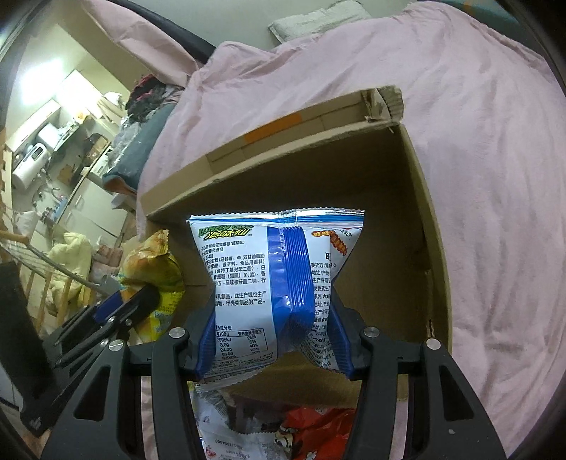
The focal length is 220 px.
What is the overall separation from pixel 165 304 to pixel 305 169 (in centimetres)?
15.8

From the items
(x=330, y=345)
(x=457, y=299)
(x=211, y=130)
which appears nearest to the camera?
(x=330, y=345)

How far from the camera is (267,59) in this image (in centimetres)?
67.1

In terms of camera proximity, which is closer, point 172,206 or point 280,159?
point 280,159

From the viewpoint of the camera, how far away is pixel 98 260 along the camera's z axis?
1675 mm

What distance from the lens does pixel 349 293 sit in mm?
207

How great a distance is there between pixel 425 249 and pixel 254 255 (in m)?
0.123

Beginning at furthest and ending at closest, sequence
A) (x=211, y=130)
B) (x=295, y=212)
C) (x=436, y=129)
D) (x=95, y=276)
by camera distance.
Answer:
(x=95, y=276), (x=211, y=130), (x=436, y=129), (x=295, y=212)

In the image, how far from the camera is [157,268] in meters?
0.140

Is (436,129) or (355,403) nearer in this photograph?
(355,403)

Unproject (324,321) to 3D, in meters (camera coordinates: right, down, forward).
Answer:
(0.023, 0.039, 0.093)

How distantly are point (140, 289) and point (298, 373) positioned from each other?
153mm

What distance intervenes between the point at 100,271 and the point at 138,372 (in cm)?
229.1

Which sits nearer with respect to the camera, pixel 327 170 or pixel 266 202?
pixel 327 170

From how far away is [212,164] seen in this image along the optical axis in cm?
36.6

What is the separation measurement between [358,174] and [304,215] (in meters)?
0.100

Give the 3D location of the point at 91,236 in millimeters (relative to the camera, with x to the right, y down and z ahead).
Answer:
(-1990, 16, 1761)

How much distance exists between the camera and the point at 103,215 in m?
1.956

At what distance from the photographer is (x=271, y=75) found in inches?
26.00

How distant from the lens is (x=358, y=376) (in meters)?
0.063

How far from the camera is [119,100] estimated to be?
6.356 feet

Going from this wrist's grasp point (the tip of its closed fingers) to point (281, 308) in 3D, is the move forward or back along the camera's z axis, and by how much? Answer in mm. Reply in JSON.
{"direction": "back", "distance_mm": 42}

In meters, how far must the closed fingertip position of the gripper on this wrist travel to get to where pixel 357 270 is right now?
0.115

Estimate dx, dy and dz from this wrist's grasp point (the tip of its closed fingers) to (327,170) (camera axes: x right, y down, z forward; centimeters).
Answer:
(4.3, -9.2, 4.6)

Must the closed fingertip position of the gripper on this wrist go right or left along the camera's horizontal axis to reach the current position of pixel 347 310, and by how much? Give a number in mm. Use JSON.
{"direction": "right", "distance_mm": 32}

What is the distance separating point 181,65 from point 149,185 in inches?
28.62

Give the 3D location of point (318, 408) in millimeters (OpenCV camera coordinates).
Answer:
(33, 127, 120)
